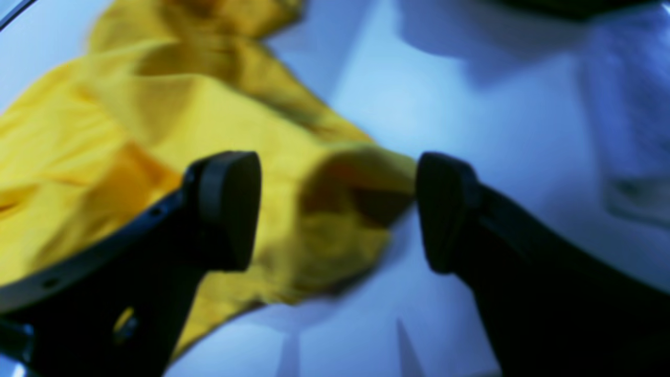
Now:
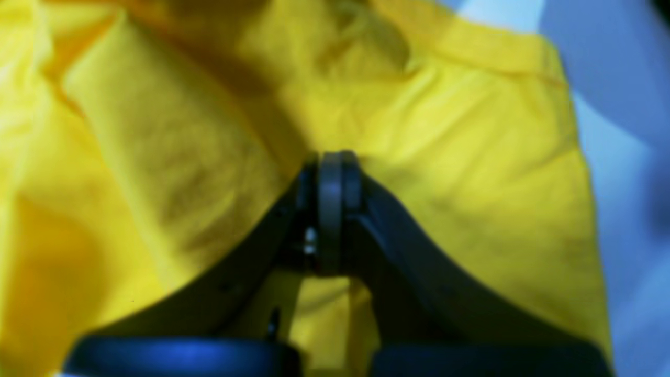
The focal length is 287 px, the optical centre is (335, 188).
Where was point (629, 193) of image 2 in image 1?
[463, 65]
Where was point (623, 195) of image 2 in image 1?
[460, 67]
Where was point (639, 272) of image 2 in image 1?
[482, 97]
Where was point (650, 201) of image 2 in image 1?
[475, 65]
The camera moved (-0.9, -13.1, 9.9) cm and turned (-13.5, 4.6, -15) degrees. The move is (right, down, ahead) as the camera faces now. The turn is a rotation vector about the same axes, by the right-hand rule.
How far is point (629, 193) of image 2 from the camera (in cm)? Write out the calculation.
Match in image 1: (463, 65)
Lens distortion: small
Corrected for the turn = (463, 65) rotated by (13.5, -4.6, 15) degrees = (489, 22)
Disparity in y = 22 - 193 = -171 px
Pixels from centre = 22 - 188 = -166 px
Depth = (focal length · move down - pixels from centre · move ahead) / disparity = (287 · (-13.1) - (-166) · 9.9) / (-171) = (-3759.7 - (-1643.4)) / (-171) = -2116.3 / (-171) = 12.4 cm
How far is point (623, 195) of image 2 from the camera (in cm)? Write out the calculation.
Match in image 1: (460, 67)
Lens distortion: small
Corrected for the turn = (460, 67) rotated by (13.5, -4.6, 15) degrees = (485, 24)
Disparity in y = 24 - 195 = -171 px
Pixels from centre = 24 - 188 = -164 px
Depth = (focal length · move down - pixels from centre · move ahead) / disparity = (287 · (-13.1) - (-164) · 9.9) / (-171) = (-3759.7 - (-1623.6)) / (-171) = -2136.1 / (-171) = 12.5 cm
